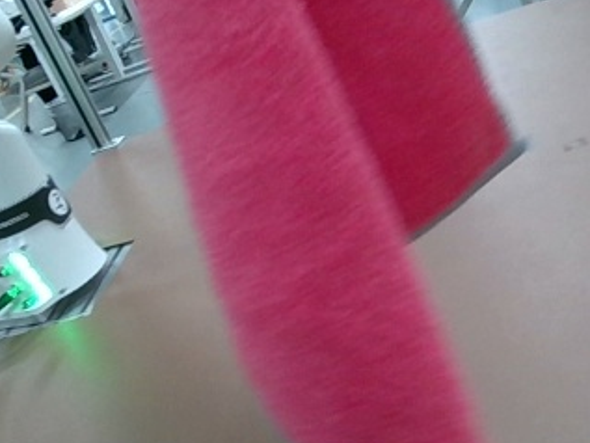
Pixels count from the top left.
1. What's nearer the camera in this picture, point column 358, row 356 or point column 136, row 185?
point column 358, row 356
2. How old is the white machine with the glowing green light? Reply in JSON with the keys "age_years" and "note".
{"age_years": null, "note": "The machine's age can't be told from the photo."}
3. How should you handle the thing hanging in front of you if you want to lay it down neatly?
Lower it slowly, spreading it flat.
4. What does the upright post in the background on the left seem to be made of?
Metal, probably aluminium
